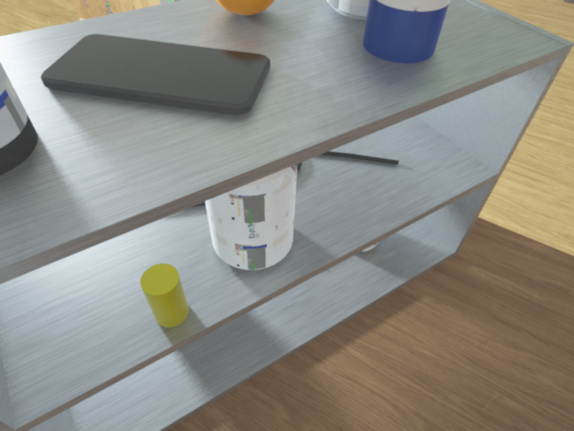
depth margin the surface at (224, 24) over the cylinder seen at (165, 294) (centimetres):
6.9
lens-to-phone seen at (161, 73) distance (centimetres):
29.3
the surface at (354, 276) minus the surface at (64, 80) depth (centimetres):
26.1
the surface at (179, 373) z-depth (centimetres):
45.4
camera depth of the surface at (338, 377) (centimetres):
46.7
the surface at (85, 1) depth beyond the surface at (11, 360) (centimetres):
148.9
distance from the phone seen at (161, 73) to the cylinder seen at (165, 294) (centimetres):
15.8
